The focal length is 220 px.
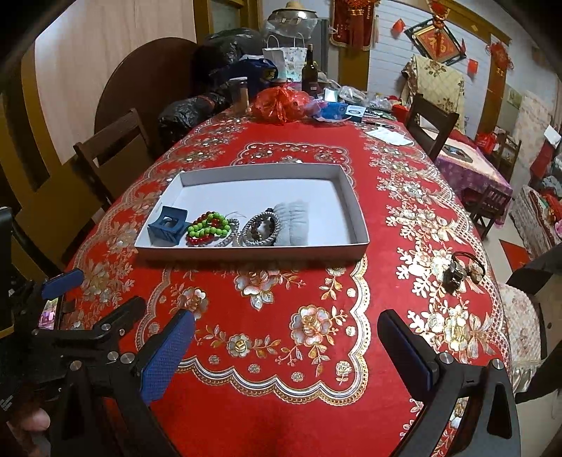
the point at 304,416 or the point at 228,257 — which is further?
the point at 228,257

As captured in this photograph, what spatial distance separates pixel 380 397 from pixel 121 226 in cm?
52.0

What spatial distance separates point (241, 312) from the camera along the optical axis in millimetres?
244

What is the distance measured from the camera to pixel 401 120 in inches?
47.46

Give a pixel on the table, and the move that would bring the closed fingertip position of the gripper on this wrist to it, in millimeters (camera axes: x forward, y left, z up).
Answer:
[246, 404], offset (46, 37, -118)

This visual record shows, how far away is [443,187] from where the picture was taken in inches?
16.26

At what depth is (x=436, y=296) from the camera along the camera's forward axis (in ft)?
0.783

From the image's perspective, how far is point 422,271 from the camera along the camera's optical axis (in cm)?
26.7

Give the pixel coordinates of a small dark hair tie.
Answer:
(464,269)

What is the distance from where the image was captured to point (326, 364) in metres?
0.201

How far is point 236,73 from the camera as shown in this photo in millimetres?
685

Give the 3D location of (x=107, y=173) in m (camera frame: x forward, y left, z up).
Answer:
(0.622, 0.708, 0.311)

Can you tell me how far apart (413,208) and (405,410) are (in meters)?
0.343

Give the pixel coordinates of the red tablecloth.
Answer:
(306,281)

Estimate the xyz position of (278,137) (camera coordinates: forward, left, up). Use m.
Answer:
(0.584, 0.012, 0.336)

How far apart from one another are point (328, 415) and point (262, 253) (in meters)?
0.205

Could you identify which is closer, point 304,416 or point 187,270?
point 304,416

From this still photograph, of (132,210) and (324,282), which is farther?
(132,210)

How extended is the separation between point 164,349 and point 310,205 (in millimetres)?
322

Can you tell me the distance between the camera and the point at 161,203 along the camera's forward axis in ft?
1.148
